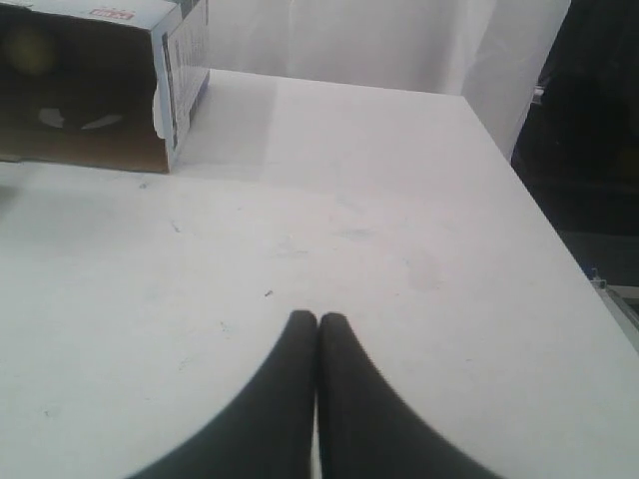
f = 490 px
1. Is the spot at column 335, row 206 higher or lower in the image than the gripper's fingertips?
The spot at column 335, row 206 is higher in the image.
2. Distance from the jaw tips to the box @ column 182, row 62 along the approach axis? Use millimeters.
Close to 396 mm.
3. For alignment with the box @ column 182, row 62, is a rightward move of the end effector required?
No.
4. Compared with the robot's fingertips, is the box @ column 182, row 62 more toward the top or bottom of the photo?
The box @ column 182, row 62 is nearer the top of the photo than the robot's fingertips.
